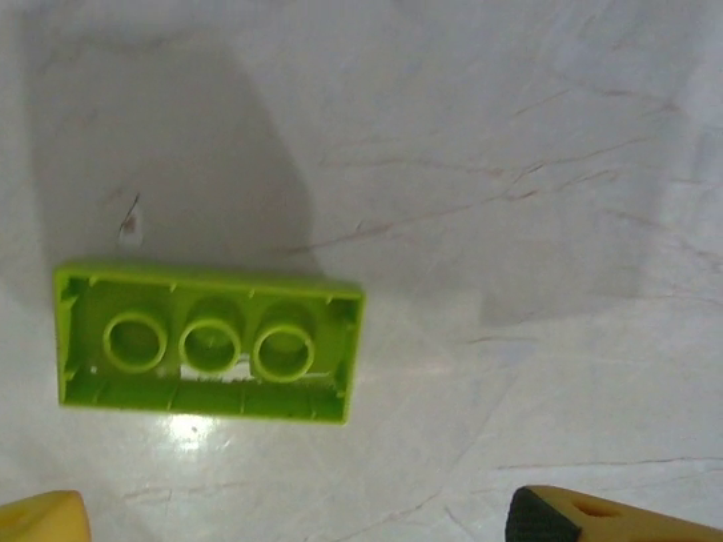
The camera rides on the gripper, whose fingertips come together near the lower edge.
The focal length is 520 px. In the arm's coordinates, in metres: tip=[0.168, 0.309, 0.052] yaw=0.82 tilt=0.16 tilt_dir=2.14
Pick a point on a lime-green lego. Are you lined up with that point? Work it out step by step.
Lime-green lego: pixel (153, 337)
Spot straight below the gripper: (293, 438)
Error right in the image ≈ -0.030 m
Error up in the image ≈ 0.024 m
Image right, in the arm's axes = (cos(yaw), sin(yaw)) = (cos(0.82), sin(0.82)) = (0.682, 0.731)
Image up, in the arm's axes = (-sin(yaw), cos(yaw)) = (-0.731, 0.682)
Move = error right * image right + error up * image up = -0.030 * (0.682, 0.731) + 0.024 * (-0.731, 0.682) = (-0.038, -0.006) m
Target = tip + move = (0.168, 0.309) + (-0.038, -0.006) = (0.130, 0.303) m
Length of the move = sqrt((-0.038)^2 + (-0.006)^2) = 0.038 m
Lined up (within 0.02 m)? 0.038 >= 0.02, so no
